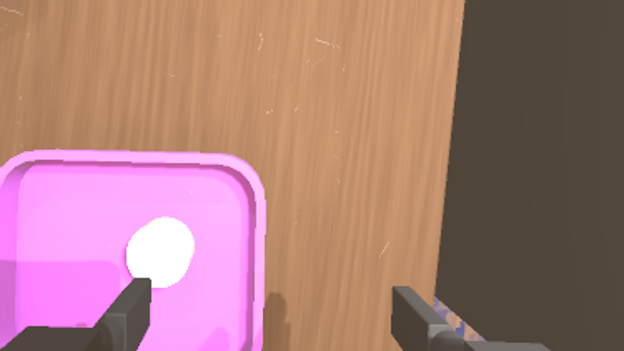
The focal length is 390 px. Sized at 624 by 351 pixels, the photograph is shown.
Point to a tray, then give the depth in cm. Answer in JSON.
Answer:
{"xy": [83, 268], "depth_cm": 32.0}

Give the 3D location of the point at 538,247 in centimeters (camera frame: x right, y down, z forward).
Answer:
(30.5, 9.4, 63.3)

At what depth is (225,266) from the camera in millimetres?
341

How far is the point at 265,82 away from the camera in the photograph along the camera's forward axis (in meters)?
0.334

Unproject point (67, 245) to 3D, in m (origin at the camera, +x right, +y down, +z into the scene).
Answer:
(-0.216, 0.061, 0.316)

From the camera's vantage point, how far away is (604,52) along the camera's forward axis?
538mm

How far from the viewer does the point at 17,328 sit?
0.316m

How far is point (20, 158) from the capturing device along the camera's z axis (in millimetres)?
277

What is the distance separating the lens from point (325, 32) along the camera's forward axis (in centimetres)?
33.8

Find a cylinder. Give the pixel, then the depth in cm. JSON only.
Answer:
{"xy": [160, 252], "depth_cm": 30.4}

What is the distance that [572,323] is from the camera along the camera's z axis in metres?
0.572

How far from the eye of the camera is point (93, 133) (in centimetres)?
31.3
